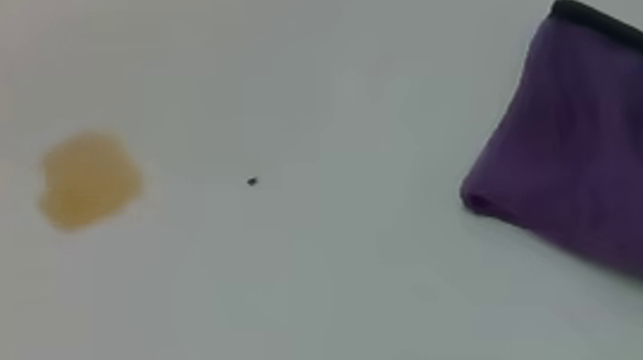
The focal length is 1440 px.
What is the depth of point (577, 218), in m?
0.581
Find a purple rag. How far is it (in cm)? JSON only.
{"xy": [613, 158], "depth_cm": 59.5}
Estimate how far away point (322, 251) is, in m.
0.580
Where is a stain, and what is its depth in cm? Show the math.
Location: (96, 177)
Edges: (41, 206), (127, 155)
Apparent size = sqrt((127 - 41)^2 + (206 - 155)^2) = 100 px
Physical size: about 4.0 cm
Depth = focal length * physical size / apparent size = 1440 * 4.0 / 100 = 57.6 cm
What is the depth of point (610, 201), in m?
0.584
